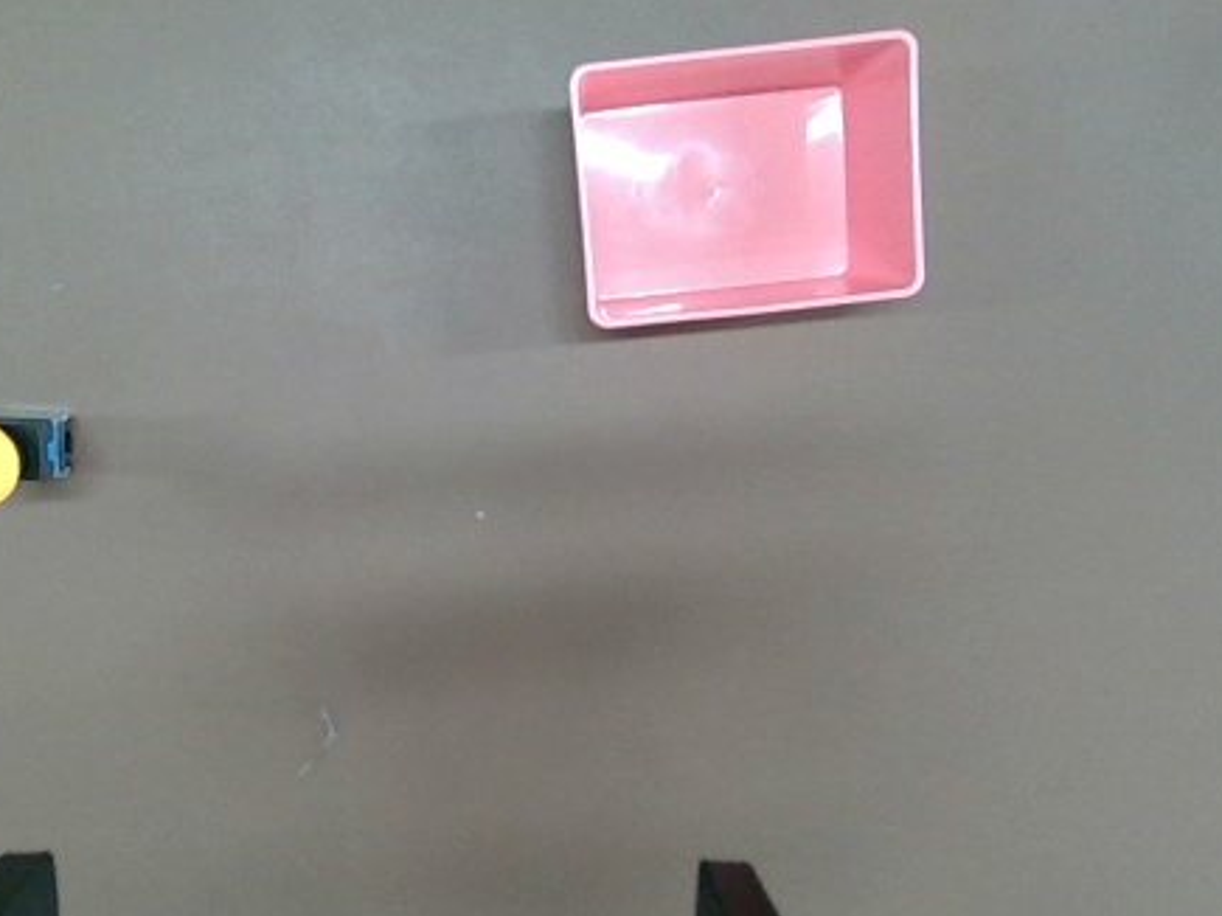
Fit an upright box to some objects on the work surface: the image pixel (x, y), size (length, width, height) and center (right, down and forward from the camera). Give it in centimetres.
1. pink plastic tray: [759, 178], [13.8, 11.4, 5.9], [5.7, -12.2, 51.1] cm

